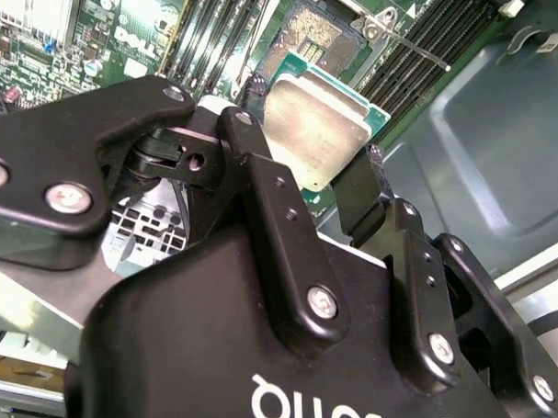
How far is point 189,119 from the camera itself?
4.33 inches

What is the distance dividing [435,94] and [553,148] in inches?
3.96

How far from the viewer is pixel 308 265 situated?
7.3cm

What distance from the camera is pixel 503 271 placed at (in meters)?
0.153

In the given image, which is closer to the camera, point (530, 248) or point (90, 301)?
point (90, 301)

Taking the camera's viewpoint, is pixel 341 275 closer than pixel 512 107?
Yes

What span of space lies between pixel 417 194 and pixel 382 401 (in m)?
0.184

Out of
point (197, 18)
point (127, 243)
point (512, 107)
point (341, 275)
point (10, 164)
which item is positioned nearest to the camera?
point (10, 164)

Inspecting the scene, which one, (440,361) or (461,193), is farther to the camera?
(461,193)

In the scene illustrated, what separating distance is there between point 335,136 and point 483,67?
0.148 m

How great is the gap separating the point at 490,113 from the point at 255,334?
0.207 metres

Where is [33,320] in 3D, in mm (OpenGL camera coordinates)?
(-42, -19, -62)

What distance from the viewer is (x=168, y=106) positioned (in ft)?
0.328

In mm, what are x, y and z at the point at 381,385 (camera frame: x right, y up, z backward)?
(20, -34, -70)

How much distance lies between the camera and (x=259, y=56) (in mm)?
234

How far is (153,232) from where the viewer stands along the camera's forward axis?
0.341 m

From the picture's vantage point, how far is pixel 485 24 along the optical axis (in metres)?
0.215

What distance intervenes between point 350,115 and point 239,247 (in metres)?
0.084

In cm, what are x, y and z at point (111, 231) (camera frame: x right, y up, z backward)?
(-14.6, -1.9, -31.8)

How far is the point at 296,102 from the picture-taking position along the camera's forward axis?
136 millimetres

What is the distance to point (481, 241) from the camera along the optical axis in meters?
0.176

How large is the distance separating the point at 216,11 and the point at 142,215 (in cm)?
20.1

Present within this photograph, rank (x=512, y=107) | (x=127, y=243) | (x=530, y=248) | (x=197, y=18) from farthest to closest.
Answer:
(x=127, y=243) → (x=197, y=18) → (x=512, y=107) → (x=530, y=248)
